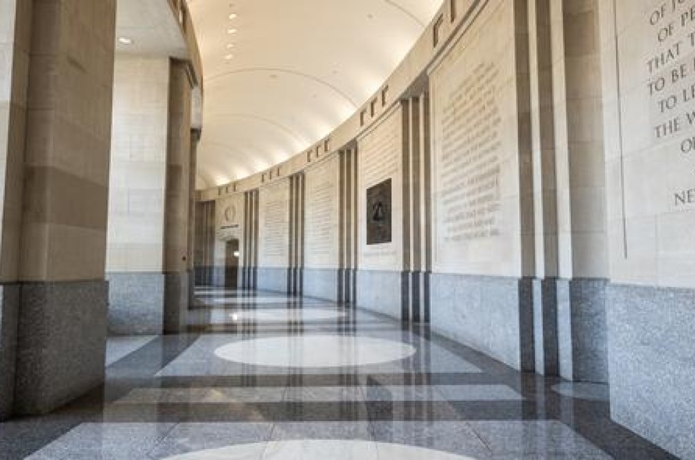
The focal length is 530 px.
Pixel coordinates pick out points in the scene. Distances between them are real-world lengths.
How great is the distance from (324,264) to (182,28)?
10002mm

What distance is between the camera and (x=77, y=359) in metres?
4.52

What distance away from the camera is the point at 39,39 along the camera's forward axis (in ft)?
13.8

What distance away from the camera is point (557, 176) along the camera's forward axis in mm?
5711

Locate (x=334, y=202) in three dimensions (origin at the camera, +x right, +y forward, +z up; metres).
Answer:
(-0.41, 16.38, 0.85)

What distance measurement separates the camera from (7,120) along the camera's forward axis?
12.8 feet

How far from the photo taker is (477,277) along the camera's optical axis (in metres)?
7.08

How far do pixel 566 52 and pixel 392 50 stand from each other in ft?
21.1

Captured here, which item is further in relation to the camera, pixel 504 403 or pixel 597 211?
pixel 597 211

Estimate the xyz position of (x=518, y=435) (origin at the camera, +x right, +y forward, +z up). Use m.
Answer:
(1.12, 3.46, -1.34)

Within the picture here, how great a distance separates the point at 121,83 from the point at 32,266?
5712 millimetres

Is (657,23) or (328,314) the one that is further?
(328,314)

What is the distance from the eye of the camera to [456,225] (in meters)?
8.07

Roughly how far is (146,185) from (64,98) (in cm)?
456

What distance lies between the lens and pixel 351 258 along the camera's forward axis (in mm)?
15188

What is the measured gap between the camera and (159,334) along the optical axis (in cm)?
845

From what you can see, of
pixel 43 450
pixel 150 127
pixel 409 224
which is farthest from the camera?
pixel 409 224

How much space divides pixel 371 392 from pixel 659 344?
2309 millimetres

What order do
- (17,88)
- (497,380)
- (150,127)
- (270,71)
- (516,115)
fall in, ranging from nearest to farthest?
(17,88)
(497,380)
(516,115)
(150,127)
(270,71)

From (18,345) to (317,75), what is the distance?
12.2m

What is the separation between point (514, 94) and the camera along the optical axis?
6164 millimetres

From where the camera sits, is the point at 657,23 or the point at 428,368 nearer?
the point at 657,23

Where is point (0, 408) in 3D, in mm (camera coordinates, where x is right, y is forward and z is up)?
(-2471, 3754, -1271)
